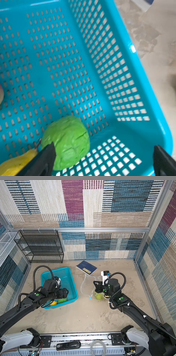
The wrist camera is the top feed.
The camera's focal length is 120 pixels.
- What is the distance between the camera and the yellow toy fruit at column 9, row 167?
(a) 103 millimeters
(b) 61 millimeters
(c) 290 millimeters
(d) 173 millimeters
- d
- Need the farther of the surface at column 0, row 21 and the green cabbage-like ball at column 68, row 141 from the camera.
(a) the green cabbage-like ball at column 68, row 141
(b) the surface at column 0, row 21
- b
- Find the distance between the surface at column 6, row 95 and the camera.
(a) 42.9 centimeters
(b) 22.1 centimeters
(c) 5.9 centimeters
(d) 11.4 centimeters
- b
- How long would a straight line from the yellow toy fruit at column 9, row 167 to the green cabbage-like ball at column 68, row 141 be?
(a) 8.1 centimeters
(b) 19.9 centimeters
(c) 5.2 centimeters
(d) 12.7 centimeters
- a
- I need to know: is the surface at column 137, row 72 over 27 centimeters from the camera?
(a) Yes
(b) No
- b
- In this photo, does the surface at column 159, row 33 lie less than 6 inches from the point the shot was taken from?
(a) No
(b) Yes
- a
